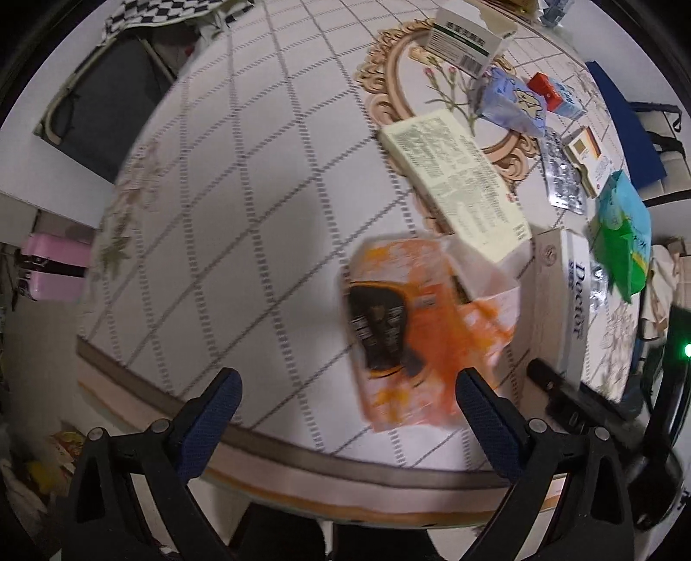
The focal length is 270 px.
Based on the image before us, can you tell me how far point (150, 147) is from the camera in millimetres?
176

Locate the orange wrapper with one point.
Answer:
(415, 332)

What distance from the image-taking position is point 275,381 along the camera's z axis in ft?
0.564

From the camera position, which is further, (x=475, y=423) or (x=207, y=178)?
(x=207, y=178)

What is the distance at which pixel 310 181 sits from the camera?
181 mm

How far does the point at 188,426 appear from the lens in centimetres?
6.5

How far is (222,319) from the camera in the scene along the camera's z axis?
17.3cm

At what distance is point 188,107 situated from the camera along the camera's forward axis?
0.180 meters

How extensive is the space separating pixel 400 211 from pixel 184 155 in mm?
192

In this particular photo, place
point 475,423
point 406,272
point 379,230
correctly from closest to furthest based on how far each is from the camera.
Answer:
point 475,423 < point 406,272 < point 379,230

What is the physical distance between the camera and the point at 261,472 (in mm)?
166

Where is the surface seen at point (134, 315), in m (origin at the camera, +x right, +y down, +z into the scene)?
(-0.177, 0.019, 0.169)

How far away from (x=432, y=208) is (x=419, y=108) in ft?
0.340

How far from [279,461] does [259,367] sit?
0.078 metres

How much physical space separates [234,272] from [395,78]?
23.0 centimetres

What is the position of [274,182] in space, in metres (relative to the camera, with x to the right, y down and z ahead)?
(-0.054, -0.082, 0.179)

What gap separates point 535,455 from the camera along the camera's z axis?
2.01 inches

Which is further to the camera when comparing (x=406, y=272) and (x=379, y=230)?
(x=379, y=230)
